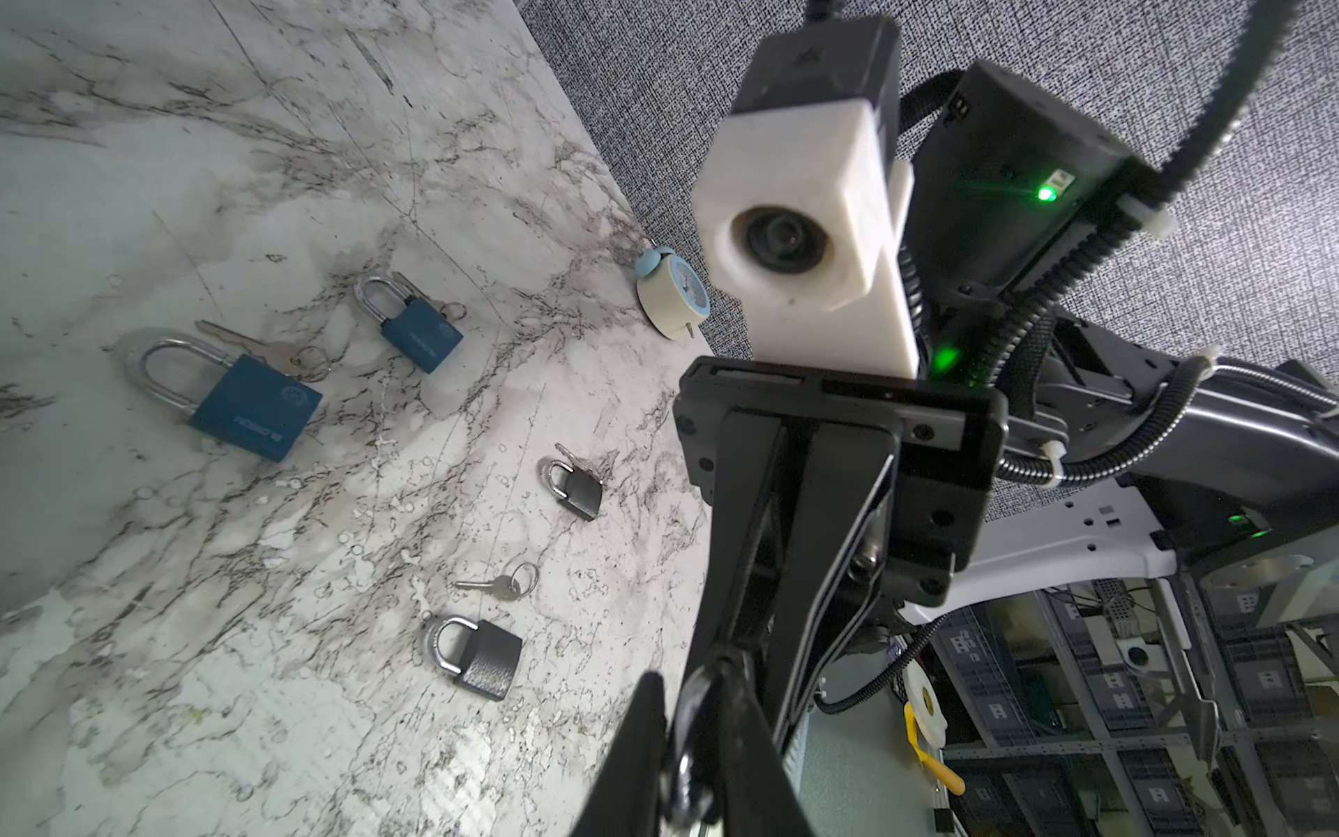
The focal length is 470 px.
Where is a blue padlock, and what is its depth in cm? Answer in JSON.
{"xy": [258, 408], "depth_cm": 21.1}
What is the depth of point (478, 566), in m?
0.281
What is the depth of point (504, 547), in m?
0.300
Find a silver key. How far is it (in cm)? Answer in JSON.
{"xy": [300, 361], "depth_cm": 24.3}
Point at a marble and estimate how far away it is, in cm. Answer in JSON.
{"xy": [244, 152], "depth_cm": 26.0}
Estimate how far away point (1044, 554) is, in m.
0.370
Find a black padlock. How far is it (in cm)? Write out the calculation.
Position in the image: (485, 672)
Edge pixels: (424, 631), (514, 671)
Size in pixels = sqrt((514 - 424)**2 + (671 - 631)**2) = 98 px
Physical size ~ 5.2 cm
Depth = focal length * physical size / size in pixels = 470 * 5.2 / 98 = 24.9 cm
